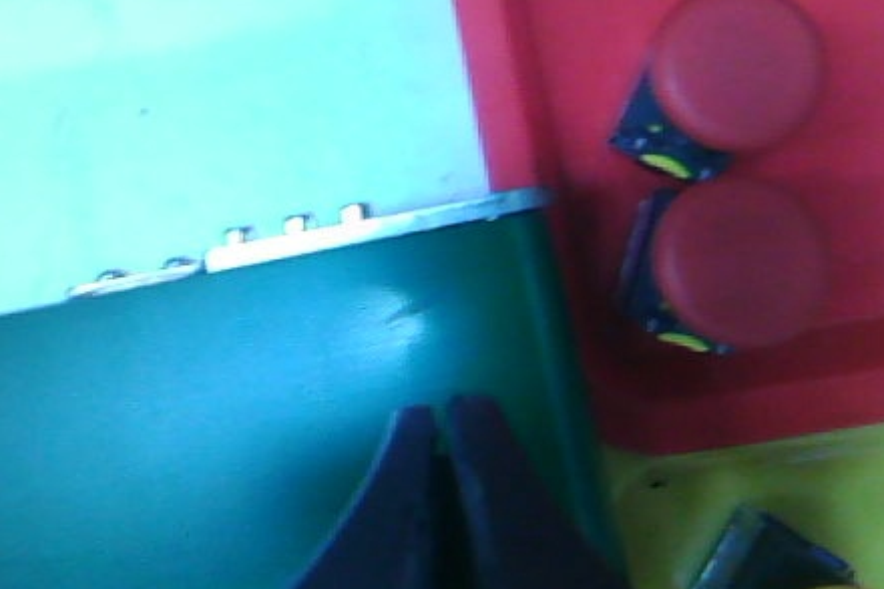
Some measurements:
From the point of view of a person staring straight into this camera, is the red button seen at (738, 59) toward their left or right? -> left
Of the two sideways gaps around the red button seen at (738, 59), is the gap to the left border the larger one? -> yes
